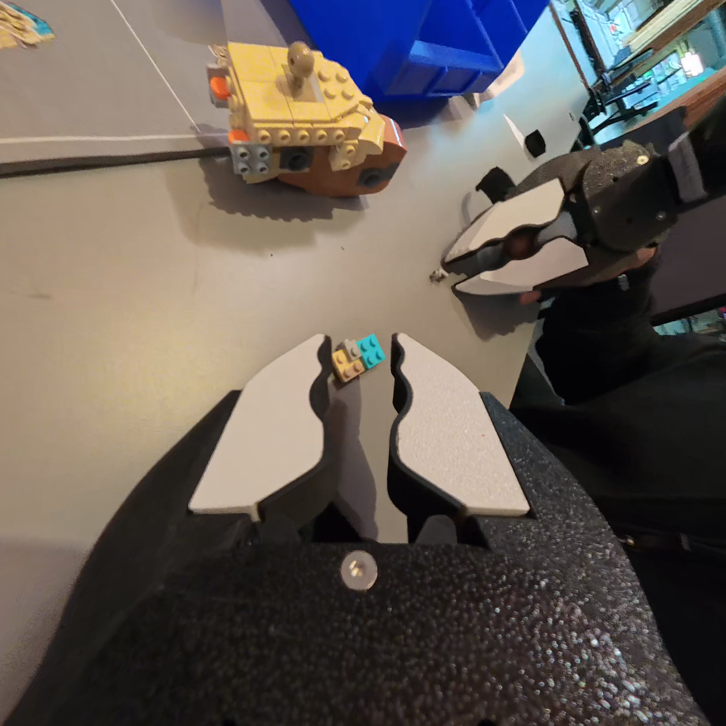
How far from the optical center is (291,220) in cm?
16.8

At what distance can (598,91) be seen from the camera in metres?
3.211

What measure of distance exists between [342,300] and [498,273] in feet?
0.433

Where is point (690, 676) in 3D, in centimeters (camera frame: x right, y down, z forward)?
(15.8, 15.1, 14.7)

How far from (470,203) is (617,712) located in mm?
346

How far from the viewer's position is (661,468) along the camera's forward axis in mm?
211

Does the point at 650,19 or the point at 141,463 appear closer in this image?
the point at 141,463

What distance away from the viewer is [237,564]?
50 mm

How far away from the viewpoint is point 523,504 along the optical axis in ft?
0.206

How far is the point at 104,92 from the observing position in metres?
0.122

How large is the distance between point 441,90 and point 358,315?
22.6cm

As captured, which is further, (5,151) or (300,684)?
(5,151)

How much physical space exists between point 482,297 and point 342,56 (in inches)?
8.11

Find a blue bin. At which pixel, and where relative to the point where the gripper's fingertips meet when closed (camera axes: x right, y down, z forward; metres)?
[412, 47], offset (0.032, -0.188, 0.049)

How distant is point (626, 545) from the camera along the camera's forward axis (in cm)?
20.1

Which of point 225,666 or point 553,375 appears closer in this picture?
point 225,666

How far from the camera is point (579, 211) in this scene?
0.225 m

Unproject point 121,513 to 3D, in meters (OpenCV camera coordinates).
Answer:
(-0.048, 0.030, 0.061)
